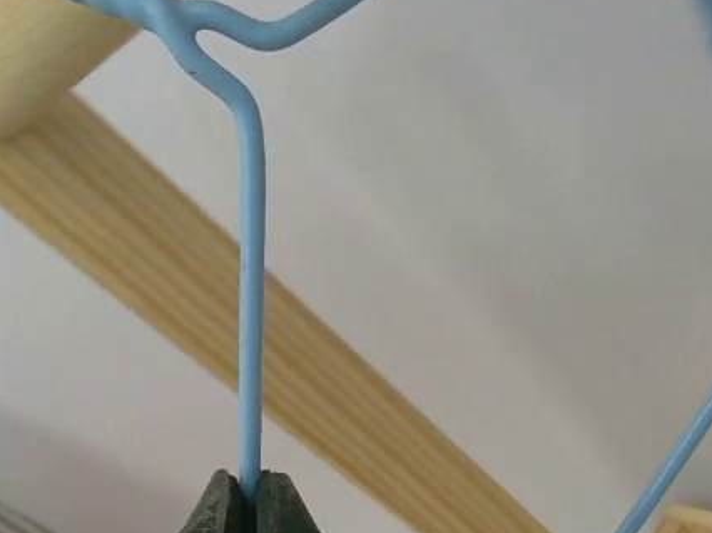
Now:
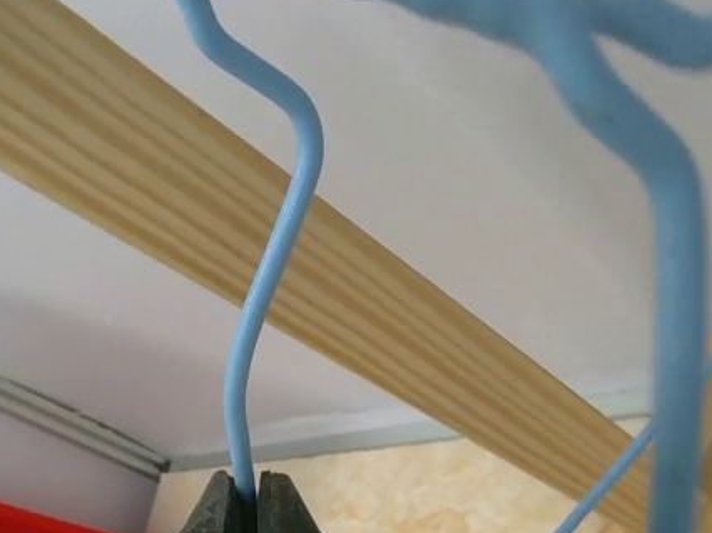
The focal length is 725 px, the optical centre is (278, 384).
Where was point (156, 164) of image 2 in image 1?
[224, 299]
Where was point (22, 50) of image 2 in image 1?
[144, 211]
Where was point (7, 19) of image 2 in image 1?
[138, 190]
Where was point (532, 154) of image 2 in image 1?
[510, 332]
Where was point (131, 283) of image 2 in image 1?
[154, 423]
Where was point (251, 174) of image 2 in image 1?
[292, 315]
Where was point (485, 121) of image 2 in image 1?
[472, 302]
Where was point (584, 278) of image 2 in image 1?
[557, 443]
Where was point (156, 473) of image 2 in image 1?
out of view
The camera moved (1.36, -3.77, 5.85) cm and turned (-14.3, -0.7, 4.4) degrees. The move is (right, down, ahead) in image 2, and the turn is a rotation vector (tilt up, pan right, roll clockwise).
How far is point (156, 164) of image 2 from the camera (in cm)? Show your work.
Same point in image 1: (224, 299)
Lens distortion: small
Corrected for the turn = (224, 299) rotated by (14.3, 0.7, -4.4) degrees = (216, 111)
Parallax in x = 216 - 156 = 60 px
Pixels from centre = 216 - 278 = -62 px
Depth = (focal length * move right - pixels from centre * move ahead) / parallax = (725 * 1.36 - (-62) * 5.85) / 60 = (986 - (-362.7)) / 60 = 1348.7 / 60 = 22.5 cm
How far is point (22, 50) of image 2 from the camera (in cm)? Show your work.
Same point in image 1: (144, 211)
Lens distortion: small
Corrected for the turn = (144, 211) rotated by (14.3, 0.7, -4.4) degrees = (119, 16)
Parallax in x = 119 - 22 = 97 px
Pixels from centre = 119 - 278 = -159 px
Depth = (focal length * move right - pixels from centre * move ahead) / parallax = (725 * 1.36 - (-159) * 5.85) / 97 = (986 - (-930.15)) / 97 = 1916.15 / 97 = 19.8 cm
